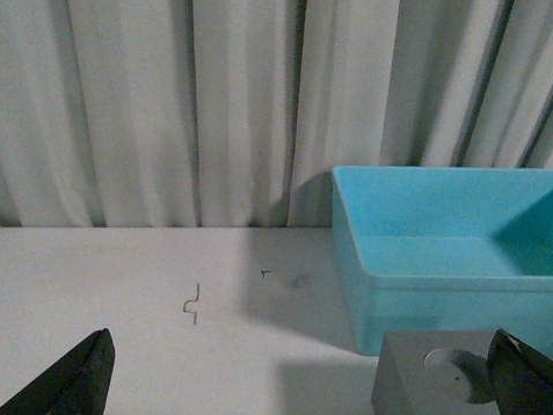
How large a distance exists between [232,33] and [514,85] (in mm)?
333

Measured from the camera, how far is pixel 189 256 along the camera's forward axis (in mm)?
584

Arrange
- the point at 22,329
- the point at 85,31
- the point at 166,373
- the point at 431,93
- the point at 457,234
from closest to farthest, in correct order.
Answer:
the point at 166,373 → the point at 22,329 → the point at 85,31 → the point at 431,93 → the point at 457,234

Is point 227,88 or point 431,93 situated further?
point 431,93

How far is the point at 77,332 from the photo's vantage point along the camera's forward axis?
1.512 feet

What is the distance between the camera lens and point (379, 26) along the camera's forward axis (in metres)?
0.517

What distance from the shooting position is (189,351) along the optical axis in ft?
1.452

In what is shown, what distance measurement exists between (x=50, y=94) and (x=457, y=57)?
1.550ft

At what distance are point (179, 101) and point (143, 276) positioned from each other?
0.703ft

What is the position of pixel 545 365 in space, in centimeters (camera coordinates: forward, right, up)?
(8.7, 5.0, -3.0)

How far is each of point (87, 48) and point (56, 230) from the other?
0.260 m

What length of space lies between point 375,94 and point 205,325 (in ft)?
1.075

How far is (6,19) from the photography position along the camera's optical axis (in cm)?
48.6

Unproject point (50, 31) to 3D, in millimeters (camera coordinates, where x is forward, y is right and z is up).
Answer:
(509, -251, 195)

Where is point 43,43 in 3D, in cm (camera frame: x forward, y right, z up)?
(50.9, -25.9, 18.3)

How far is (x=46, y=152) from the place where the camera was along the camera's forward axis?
22.17 inches

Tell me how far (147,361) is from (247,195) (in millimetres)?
271

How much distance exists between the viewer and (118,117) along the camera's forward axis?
55.1cm

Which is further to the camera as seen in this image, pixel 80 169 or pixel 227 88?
pixel 80 169

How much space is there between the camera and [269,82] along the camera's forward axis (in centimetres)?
54.7

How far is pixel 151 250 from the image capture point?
0.592 meters

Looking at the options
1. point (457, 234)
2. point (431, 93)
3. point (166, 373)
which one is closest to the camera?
point (166, 373)

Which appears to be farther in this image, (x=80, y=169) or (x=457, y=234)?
(x=457, y=234)
